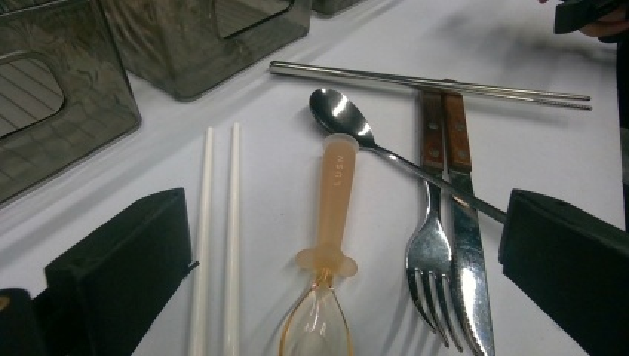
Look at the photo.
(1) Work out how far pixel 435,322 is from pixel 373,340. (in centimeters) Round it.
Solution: ~3 centimeters
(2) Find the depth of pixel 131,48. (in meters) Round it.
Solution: Looks like 0.21 meters.
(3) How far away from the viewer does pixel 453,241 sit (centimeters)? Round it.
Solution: The depth is 16 centimeters.
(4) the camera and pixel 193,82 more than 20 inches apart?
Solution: no
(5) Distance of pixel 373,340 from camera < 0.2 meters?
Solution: yes
